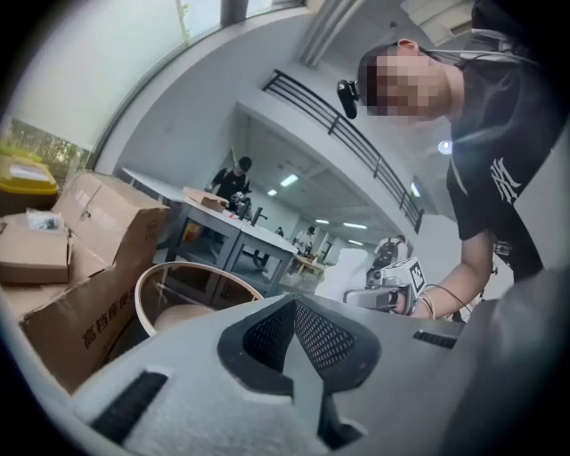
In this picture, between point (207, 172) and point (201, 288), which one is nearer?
point (201, 288)

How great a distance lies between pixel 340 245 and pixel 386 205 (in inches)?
171.69

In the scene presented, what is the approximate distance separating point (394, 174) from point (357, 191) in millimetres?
1702

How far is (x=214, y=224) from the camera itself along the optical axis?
77.2 centimetres

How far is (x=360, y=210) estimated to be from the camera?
13.682ft

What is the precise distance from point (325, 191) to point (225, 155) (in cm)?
302.4

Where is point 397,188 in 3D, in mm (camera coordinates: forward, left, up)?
(3292, -3255, 1206)

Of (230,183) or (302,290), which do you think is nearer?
(230,183)

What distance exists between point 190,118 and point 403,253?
3288mm

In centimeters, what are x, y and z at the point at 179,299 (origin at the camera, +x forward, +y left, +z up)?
(65.4, 69.9, -45.5)

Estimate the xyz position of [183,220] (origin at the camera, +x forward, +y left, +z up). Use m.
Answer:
(0.712, 0.664, 0.050)

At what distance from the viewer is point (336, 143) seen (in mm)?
2259

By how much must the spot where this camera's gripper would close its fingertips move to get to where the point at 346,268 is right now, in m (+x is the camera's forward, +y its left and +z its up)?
(0.101, -0.090, -0.014)

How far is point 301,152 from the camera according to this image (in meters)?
2.760

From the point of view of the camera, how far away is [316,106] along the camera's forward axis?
86.85 inches

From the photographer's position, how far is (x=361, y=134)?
2.608 m

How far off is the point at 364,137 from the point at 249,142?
295.3 centimetres

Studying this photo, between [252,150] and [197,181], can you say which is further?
[252,150]

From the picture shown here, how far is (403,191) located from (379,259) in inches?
123.77

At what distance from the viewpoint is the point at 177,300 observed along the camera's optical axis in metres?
0.638

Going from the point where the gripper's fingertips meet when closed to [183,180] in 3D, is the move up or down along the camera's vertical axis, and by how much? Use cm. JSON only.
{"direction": "up", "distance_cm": 74.3}

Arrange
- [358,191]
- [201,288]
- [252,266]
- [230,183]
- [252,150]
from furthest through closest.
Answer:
[252,150]
[358,191]
[230,183]
[252,266]
[201,288]

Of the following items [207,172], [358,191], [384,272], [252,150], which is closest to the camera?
[384,272]

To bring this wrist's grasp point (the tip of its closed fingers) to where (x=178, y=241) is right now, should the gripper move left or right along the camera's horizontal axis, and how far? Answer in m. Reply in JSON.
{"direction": "left", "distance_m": 0.721}

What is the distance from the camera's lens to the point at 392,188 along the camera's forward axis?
3225 mm

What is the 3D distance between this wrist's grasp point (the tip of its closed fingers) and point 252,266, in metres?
1.111

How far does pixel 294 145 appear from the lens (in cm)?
261.8
